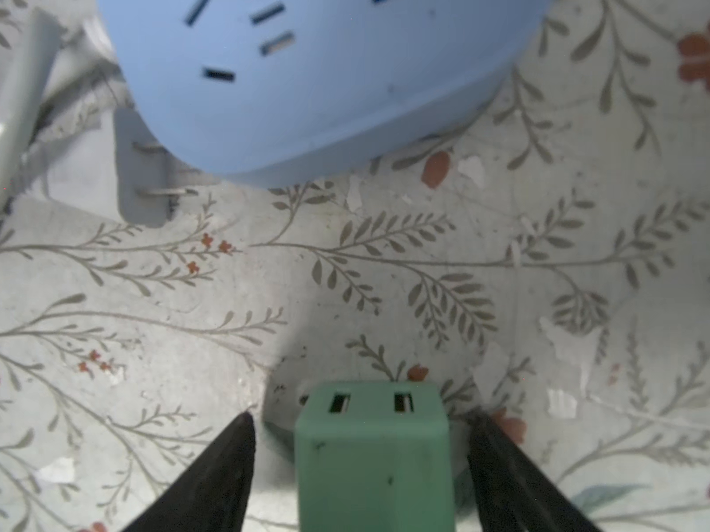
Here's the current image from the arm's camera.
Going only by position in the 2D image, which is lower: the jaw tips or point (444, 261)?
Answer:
the jaw tips
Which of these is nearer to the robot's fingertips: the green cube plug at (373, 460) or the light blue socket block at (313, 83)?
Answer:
green cube plug
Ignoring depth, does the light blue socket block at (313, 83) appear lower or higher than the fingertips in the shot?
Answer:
higher
